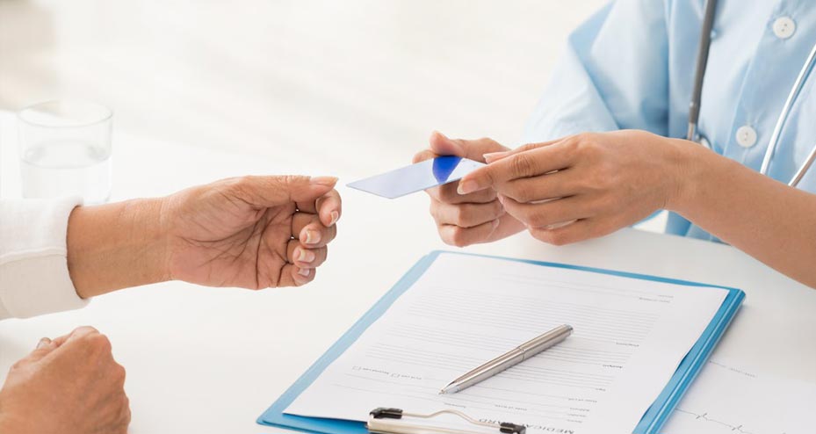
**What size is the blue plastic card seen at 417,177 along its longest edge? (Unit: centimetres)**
9.6 cm

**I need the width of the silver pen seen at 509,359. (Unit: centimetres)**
0.9 cm

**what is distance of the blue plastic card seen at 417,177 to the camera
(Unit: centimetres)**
107.8 cm

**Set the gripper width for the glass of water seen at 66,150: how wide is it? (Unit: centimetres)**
8.4 cm

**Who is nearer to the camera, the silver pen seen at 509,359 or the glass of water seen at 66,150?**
the silver pen

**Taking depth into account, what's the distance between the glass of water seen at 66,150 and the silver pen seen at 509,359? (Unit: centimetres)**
42.0 cm

